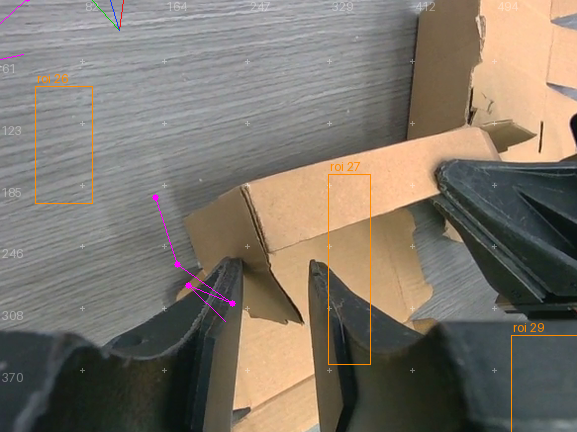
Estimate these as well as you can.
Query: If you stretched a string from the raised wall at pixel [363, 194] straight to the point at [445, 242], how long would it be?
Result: about 167mm
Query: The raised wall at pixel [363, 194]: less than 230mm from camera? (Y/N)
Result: Y
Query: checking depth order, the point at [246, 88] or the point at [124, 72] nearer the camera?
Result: the point at [124, 72]
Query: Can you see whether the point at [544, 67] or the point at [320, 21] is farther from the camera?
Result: the point at [544, 67]
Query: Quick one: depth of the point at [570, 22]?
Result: about 391mm
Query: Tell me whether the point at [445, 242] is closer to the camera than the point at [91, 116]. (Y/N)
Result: N
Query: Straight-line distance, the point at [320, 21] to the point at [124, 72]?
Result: about 121mm
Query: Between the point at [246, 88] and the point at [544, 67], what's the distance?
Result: about 292mm
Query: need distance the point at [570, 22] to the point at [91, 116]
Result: about 455mm
